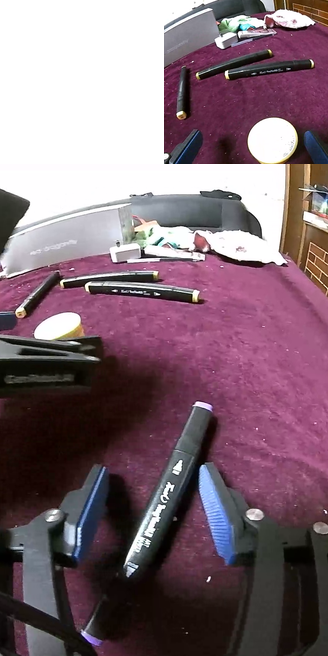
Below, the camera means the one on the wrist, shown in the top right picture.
- far object the surface at (194, 84) vs the yellow tub seen at (273, 147): the surface at (194, 84)
- the surface at (169, 15) z-depth: 1.090 meters
- line length the surface at (235, 64) to the surface at (189, 132): 0.135 meters
- the surface at (235, 64) distance to camera: 0.211 meters
- the surface at (189, 132) z distance from camera: 0.138 meters
- the surface at (229, 159) range from camera: 0.106 meters
